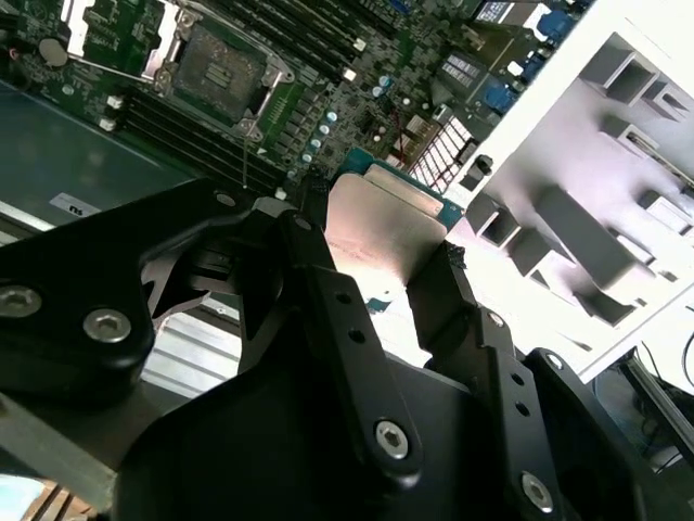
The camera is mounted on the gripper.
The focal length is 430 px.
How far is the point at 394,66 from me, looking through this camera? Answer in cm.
33.3
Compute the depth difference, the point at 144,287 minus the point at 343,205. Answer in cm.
-5.4
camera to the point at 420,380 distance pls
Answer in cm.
8.5
